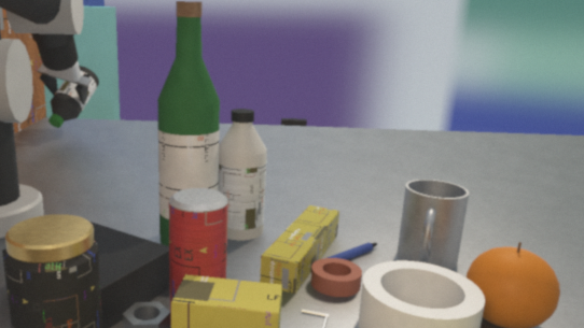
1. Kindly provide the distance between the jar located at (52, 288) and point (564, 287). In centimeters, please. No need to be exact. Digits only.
56
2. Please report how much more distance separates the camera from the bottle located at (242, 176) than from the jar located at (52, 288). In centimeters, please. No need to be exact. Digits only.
28
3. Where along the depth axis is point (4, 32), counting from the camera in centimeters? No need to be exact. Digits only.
112
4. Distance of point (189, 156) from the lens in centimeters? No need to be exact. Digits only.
63
